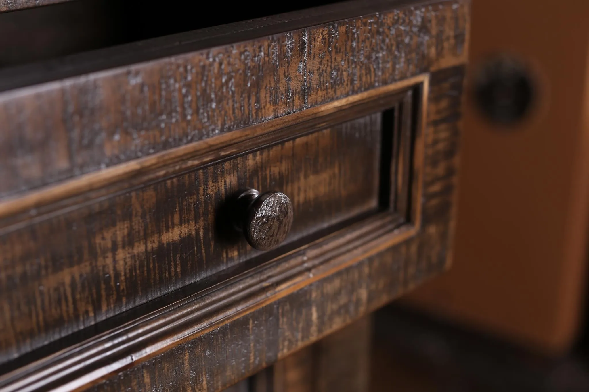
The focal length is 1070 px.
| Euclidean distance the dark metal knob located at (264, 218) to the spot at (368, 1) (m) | 0.142 |
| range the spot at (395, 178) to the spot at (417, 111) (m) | 0.041 |
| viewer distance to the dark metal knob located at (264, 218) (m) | 0.549 |
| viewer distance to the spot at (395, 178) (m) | 0.620 |
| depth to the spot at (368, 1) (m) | 0.598 |
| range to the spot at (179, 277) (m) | 0.546 |
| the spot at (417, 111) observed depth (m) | 0.611 |
